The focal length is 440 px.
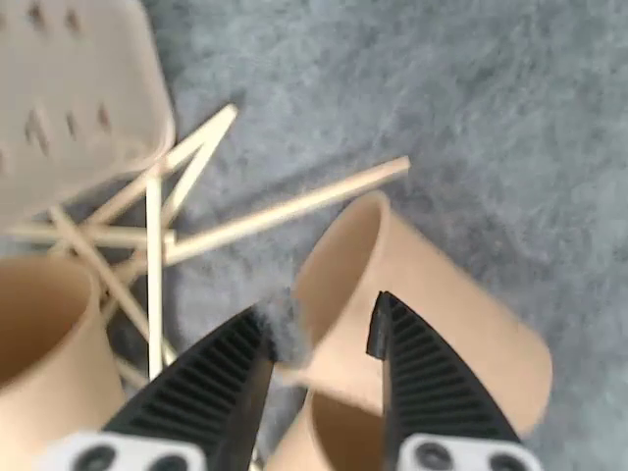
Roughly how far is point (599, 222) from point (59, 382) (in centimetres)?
21.1

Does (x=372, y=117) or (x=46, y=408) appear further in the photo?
(x=372, y=117)

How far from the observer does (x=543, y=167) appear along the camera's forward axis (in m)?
0.178

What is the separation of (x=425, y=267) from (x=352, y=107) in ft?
0.239

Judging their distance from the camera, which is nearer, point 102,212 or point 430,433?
point 430,433

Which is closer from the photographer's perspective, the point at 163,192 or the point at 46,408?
the point at 46,408

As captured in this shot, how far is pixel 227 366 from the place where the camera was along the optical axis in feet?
0.328

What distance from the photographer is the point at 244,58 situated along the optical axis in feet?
0.567

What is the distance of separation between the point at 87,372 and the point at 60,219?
72mm

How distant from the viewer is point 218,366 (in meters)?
0.100

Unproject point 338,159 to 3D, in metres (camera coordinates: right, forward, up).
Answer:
(0.006, 0.183, 0.032)

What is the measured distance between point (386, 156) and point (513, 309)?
9.2 centimetres

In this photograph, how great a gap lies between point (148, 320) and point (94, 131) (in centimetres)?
9.8

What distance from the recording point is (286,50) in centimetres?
17.1

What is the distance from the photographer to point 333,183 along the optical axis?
18.7 cm

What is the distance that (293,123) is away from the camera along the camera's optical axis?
180 mm

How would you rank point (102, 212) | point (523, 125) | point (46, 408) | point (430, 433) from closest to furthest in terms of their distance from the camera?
point (430, 433) → point (46, 408) → point (523, 125) → point (102, 212)

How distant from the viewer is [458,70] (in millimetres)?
169

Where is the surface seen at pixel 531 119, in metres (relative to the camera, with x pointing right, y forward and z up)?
(0.081, 0.173, 0.045)

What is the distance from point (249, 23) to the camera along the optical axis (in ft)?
0.552

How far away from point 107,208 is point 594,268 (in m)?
0.213

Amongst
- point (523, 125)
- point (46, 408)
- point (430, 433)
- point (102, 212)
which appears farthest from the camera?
point (102, 212)

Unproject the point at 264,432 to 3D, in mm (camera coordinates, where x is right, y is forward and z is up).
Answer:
(-31, 234, -104)
